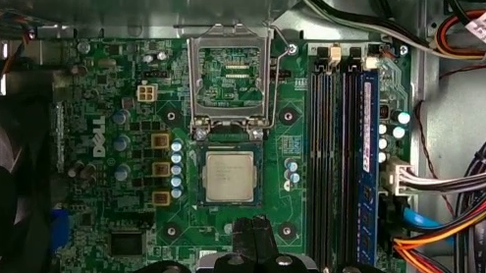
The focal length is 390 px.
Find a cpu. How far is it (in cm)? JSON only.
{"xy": [230, 176], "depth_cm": 24.9}
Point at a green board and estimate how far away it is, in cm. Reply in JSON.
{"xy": [112, 125], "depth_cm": 25.2}
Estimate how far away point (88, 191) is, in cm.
25.3
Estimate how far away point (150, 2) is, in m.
0.164
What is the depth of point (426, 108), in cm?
27.2
